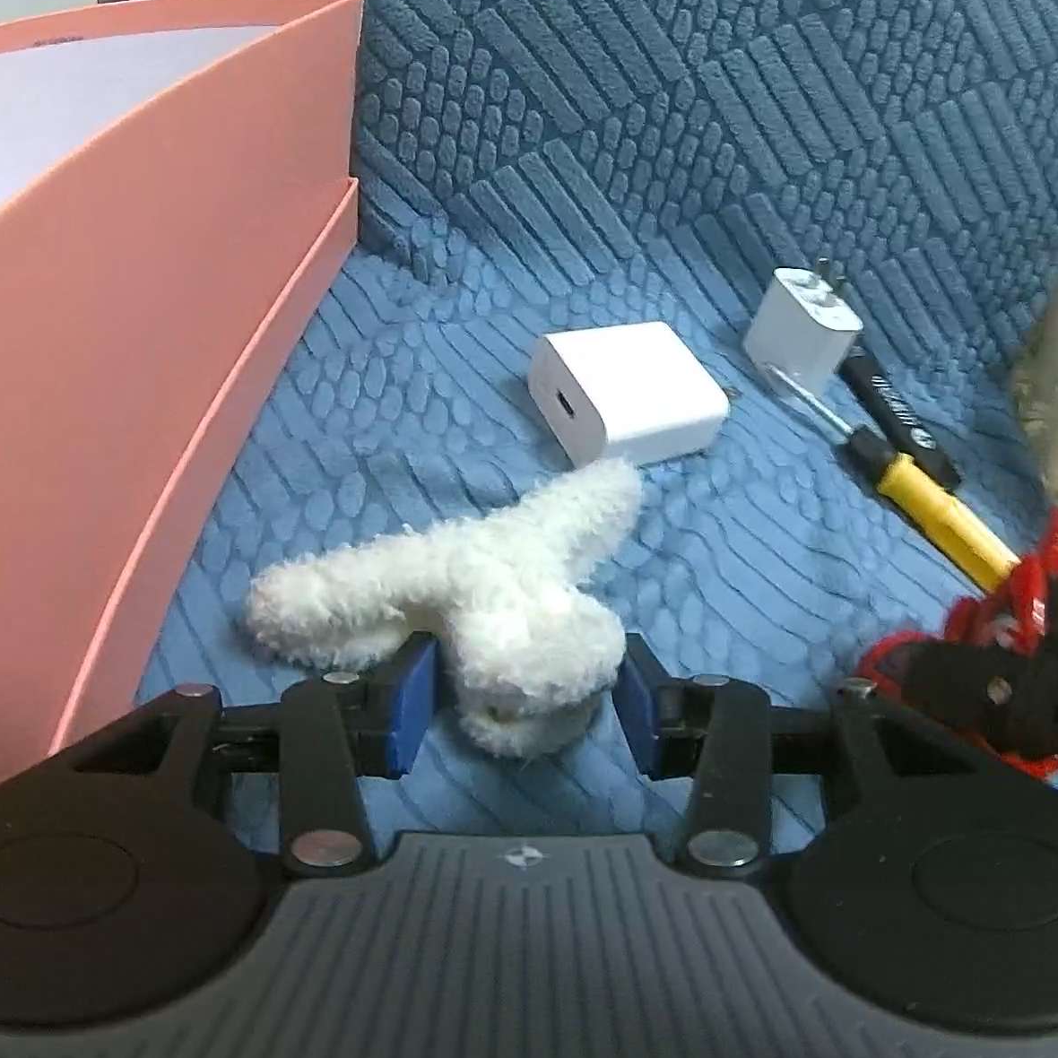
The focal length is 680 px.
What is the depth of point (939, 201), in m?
0.25
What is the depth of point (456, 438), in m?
0.23
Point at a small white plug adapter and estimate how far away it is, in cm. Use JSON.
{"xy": [802, 325], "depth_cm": 26.1}
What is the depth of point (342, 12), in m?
0.18
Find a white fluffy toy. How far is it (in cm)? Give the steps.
Pixel: (475, 589)
Edges: (434, 523), (508, 756)
Size in pixels = √((508 - 434)² + (756 - 523)²) = 244 px
Real size ≈ 5.7 cm
Distance = focal length × real size / size in pixels = 680 × 5.7 / 244 = 15.9 cm
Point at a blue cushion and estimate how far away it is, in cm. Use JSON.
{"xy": [619, 154], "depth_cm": 25.7}
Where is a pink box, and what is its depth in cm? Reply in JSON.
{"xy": [81, 360], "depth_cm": 10.7}
